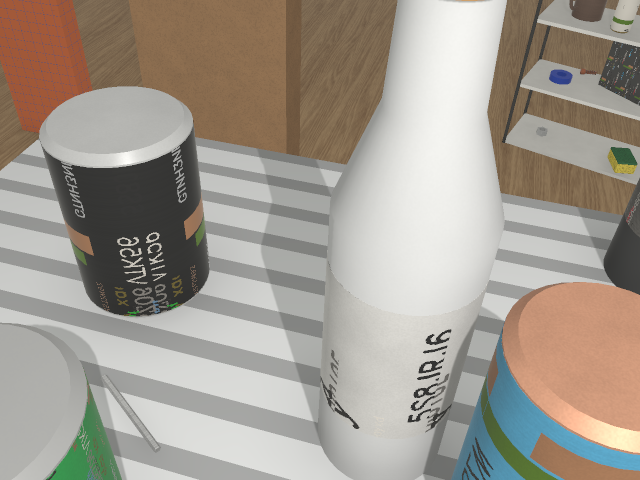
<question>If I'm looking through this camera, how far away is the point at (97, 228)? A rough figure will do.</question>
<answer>31 cm</answer>
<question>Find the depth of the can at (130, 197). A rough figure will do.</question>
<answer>30 cm</answer>
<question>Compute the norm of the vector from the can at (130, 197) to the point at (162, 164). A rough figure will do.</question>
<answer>2 cm</answer>
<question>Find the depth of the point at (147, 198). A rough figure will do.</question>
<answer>30 cm</answer>
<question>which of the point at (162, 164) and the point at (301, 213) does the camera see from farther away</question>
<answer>The point at (301, 213)</answer>
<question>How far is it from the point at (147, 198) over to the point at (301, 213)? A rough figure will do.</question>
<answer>15 cm</answer>
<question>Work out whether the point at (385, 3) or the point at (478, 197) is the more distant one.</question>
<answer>The point at (385, 3)</answer>
